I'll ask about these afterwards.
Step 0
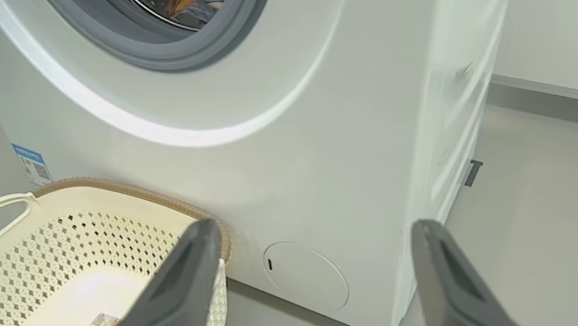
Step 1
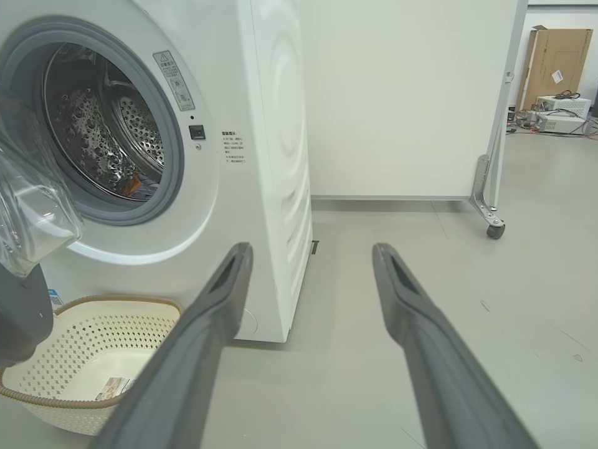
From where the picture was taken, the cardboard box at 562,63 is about 222.1 centimeters away.
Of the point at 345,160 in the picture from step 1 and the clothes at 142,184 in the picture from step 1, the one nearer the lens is the clothes at 142,184 in the picture from step 1.
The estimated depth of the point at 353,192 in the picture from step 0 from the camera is 41.6 centimeters.
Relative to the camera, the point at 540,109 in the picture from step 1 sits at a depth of 227.8 centimeters.
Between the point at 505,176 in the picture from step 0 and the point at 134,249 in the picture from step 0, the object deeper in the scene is the point at 505,176 in the picture from step 0.
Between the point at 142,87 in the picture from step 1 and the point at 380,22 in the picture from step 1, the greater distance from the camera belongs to the point at 380,22 in the picture from step 1.
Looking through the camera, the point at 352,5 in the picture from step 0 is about 32.8 centimeters away.
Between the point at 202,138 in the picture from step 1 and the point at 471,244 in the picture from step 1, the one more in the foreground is the point at 202,138 in the picture from step 1.
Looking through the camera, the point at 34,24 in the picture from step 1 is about 38.1 centimeters away.
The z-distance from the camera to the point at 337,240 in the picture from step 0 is 46.0 centimeters.
